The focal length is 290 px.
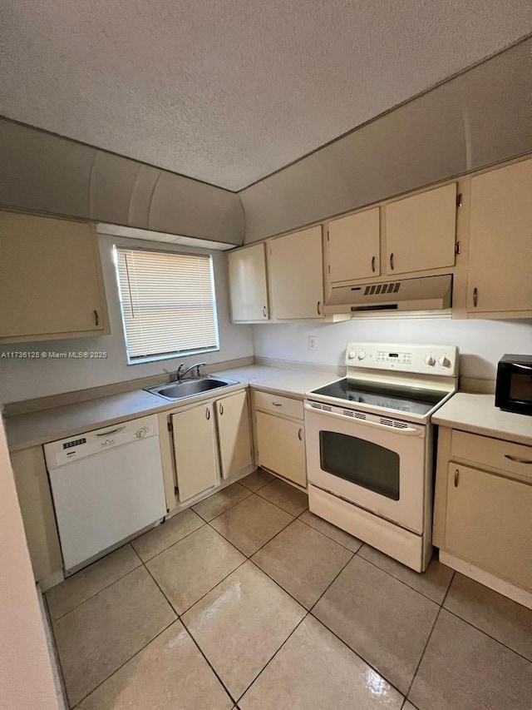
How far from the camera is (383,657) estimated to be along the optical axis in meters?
1.26

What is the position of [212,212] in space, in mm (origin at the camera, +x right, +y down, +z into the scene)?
(-457, -1212, 2451)

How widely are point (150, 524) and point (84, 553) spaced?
439 millimetres

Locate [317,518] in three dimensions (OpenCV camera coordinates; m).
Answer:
(0.38, 1.20, 2.11)

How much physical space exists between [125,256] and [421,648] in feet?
9.82

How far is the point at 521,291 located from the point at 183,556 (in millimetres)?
2454

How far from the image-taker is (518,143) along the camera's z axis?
135 centimetres

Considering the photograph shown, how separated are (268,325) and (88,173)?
192 centimetres

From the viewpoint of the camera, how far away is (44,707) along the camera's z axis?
68 cm

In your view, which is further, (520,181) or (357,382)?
(357,382)

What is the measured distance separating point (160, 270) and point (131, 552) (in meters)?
2.16

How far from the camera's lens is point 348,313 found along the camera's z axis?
81.6 inches

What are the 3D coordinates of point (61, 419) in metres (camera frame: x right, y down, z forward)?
(-1.29, 0.40, 1.82)

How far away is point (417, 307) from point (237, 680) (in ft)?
6.42

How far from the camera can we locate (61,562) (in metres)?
1.68

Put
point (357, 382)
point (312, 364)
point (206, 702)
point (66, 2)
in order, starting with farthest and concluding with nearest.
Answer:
point (312, 364) > point (357, 382) > point (206, 702) > point (66, 2)

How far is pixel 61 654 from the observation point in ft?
4.40

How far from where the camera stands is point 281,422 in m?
2.34

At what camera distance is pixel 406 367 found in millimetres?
2033

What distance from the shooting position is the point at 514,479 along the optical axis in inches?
52.9

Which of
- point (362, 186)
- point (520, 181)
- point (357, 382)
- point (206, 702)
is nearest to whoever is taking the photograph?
point (206, 702)

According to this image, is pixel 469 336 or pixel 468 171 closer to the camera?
pixel 468 171
